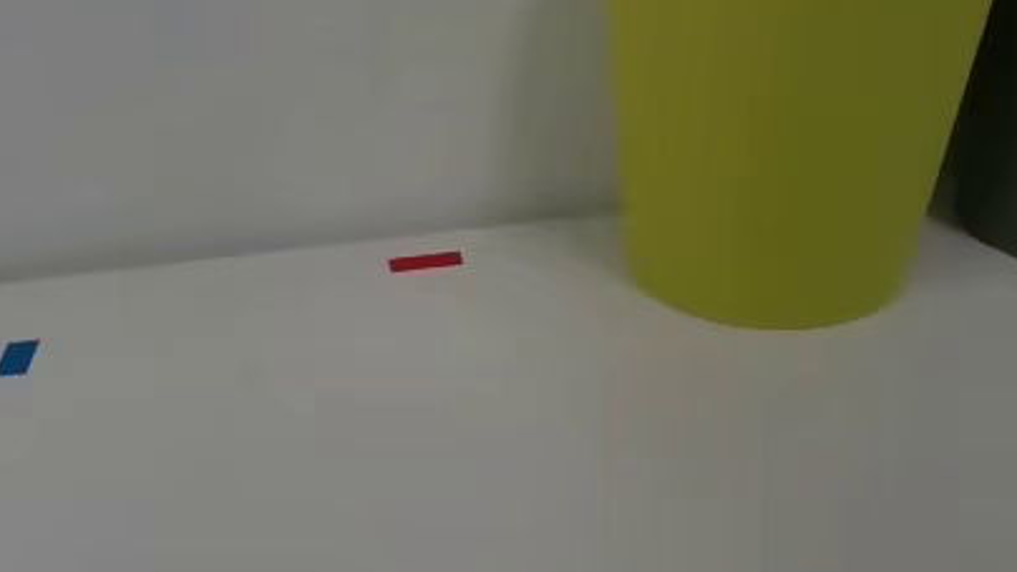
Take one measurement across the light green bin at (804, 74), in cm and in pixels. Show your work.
Physical span ≈ 17.1 cm
Edge pixels: (614, 87), (973, 60)
Apparent span = √((973 - 614)² + (87 - 60)²) = 360 px
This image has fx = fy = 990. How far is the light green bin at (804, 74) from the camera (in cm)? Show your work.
Distance from the camera = focal length · physical span / apparent span = 990 · 17.1 / 360 = 47.0 cm
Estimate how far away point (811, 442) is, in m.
0.44
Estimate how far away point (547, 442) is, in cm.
46.1
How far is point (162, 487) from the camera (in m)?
0.45
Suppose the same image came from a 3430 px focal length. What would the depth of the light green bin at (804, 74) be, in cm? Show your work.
Distance from the camera = focal length · physical span / apparent span = 3430 · 17.1 / 360 = 162.9 cm
